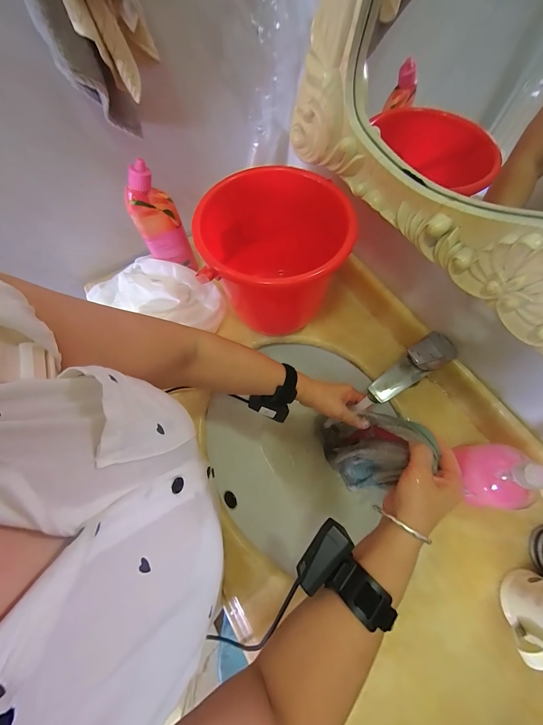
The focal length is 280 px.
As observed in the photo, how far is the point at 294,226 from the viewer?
20.32 inches

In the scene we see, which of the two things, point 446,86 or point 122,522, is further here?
point 446,86

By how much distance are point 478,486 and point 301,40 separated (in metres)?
0.686

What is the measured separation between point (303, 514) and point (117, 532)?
39.0 centimetres

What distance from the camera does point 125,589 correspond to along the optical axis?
18.2 centimetres

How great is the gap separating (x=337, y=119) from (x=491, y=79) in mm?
912

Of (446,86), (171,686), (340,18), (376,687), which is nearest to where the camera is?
(171,686)

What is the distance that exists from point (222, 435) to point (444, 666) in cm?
43.1

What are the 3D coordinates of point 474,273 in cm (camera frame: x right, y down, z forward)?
(22.9, -10.3, 31.3)

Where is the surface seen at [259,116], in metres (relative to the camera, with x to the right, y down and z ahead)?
(-0.021, -0.427, 0.465)

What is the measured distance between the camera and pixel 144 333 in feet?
1.002

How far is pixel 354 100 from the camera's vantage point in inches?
13.02

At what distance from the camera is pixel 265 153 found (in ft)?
1.693

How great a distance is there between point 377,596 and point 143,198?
1.909 ft

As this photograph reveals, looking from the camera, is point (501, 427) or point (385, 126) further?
point (385, 126)

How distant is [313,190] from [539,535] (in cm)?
61.5

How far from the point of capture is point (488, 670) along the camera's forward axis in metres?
0.383

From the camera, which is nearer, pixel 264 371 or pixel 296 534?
pixel 264 371

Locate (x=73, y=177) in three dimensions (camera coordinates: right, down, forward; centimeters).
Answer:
(-32.6, -30.9, 45.4)

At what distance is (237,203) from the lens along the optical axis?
451 mm

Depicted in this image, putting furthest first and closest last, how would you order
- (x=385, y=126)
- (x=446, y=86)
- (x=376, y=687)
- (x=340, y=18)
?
(x=446, y=86) → (x=385, y=126) → (x=376, y=687) → (x=340, y=18)

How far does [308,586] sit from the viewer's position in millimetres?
310

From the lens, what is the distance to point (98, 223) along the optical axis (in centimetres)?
54.1
